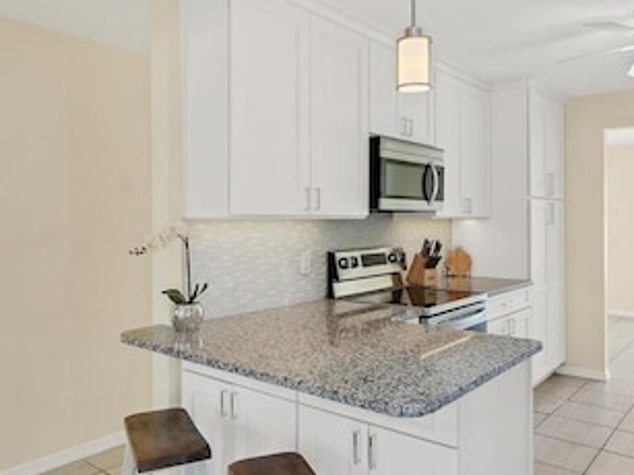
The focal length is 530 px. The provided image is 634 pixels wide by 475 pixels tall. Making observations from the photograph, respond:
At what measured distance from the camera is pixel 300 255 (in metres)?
3.02

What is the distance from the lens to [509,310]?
3822mm

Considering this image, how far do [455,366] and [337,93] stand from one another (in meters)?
1.64

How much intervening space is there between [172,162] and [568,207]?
3.84 metres

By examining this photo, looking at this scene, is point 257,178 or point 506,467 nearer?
point 506,467

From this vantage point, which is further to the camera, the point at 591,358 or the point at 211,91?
the point at 591,358

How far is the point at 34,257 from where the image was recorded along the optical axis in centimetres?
300

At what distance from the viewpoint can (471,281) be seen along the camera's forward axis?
4066 millimetres

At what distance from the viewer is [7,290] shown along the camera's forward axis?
2.90m

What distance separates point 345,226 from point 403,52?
1.64m

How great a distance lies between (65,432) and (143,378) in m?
0.55

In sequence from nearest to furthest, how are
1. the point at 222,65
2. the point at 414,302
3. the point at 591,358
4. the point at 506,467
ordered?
the point at 506,467 < the point at 222,65 < the point at 414,302 < the point at 591,358

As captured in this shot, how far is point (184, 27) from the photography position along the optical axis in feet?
7.76

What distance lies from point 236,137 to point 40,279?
159 centimetres

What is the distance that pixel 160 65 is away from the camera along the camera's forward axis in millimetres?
2406

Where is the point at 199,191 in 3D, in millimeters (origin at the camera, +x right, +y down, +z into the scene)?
(-514, -206, 2325)

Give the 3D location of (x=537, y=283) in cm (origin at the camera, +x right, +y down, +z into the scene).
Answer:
(180, 37, 432)

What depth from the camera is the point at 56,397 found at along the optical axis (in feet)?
10.2

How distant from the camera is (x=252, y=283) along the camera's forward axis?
273cm

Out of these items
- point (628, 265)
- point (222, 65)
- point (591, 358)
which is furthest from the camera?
point (628, 265)

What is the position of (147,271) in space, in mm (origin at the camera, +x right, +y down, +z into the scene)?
(-1122, 221, 3549)

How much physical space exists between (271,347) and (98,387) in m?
1.85

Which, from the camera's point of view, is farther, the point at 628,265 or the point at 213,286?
the point at 628,265
